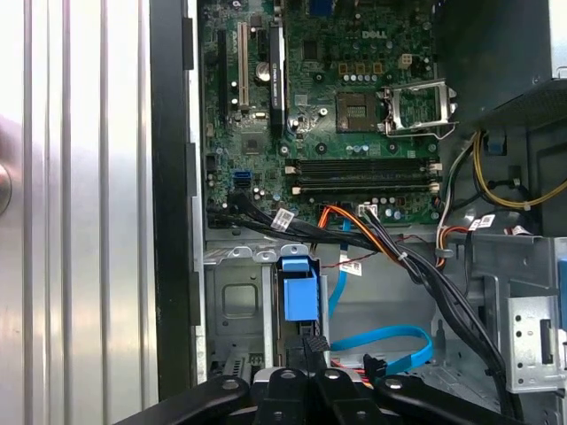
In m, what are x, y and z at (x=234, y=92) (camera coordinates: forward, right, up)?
(0.358, -0.048, 0.127)

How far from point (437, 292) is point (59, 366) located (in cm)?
38.0

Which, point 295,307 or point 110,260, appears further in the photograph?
point 110,260

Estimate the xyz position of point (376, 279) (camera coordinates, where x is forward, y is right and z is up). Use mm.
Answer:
(383, 103, -68)

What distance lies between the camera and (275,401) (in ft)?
0.314

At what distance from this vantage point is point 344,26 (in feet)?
1.213

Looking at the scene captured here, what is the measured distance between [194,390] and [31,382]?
0.370m

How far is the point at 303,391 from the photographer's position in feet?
0.336

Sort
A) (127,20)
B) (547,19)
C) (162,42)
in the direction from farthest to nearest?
1. (127,20)
2. (547,19)
3. (162,42)

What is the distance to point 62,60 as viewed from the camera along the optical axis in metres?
0.374

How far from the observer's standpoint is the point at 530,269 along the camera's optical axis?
246 millimetres

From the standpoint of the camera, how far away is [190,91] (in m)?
0.209

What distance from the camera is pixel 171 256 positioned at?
7.89 inches

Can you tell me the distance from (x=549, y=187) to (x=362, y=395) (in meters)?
0.368

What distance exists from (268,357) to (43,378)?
0.290 metres

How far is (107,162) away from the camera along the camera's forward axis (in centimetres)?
37.3

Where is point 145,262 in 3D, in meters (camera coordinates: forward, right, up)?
(0.372, -0.144, -0.049)

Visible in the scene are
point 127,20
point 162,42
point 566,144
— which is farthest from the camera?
point 127,20

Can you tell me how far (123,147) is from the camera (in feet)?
1.229

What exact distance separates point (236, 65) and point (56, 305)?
1.029 ft

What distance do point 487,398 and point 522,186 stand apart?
0.225 metres

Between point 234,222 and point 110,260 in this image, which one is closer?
point 234,222

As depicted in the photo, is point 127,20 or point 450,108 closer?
point 450,108
